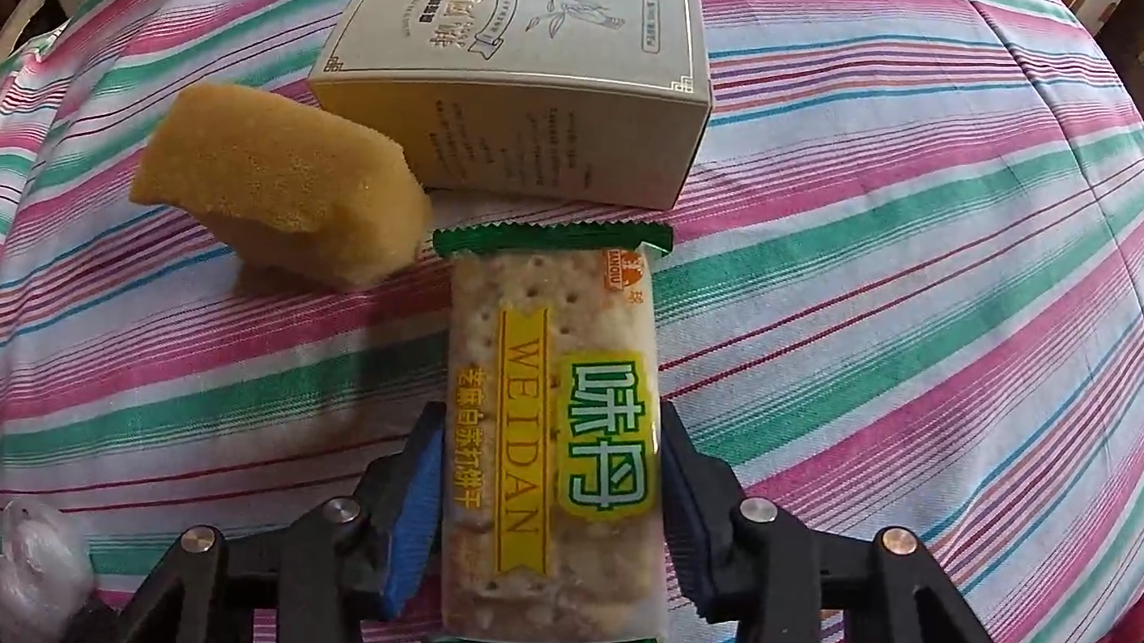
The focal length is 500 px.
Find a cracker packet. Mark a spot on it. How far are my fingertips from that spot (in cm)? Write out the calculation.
Where the fingertips would meet: pixel (550, 420), depth ≈ 12.9 cm
Cracker packet: pixel (550, 523), depth ≈ 9.5 cm
Ahead = object depth − fingertip depth = 9.5 − 12.9 = -3.4 cm
Right of the fingertips ≈ 0.0 cm
Down from the fingertips ≈ 1.3 cm
Straight-line distance = √(ahead² + right² + down²) = √((-3.4)² + 0.0² + 1.3²) = 3.6 cm
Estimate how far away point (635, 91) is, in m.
0.101
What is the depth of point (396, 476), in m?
0.087
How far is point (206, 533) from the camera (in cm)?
6.3
